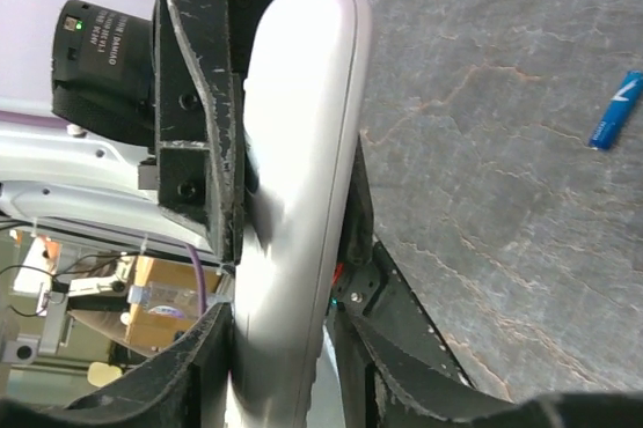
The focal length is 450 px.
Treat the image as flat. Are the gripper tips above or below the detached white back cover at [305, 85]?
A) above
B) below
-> B) below
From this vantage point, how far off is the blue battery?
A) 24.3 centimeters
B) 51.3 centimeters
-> A) 24.3 centimeters
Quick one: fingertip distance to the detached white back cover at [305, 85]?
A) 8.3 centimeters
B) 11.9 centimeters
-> A) 8.3 centimeters
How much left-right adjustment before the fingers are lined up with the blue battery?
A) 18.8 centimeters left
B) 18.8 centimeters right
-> B) 18.8 centimeters right
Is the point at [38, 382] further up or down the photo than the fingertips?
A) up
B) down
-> B) down
